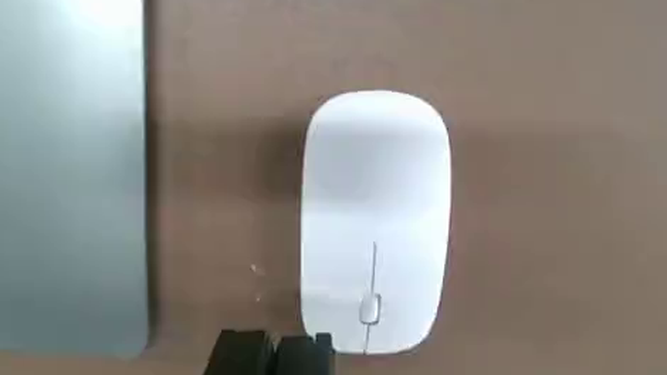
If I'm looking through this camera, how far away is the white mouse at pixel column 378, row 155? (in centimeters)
Looks like 21.7 cm.

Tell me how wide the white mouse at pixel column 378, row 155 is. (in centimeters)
My estimate is 6.0 cm.

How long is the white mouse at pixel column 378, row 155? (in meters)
Around 0.110 m long.

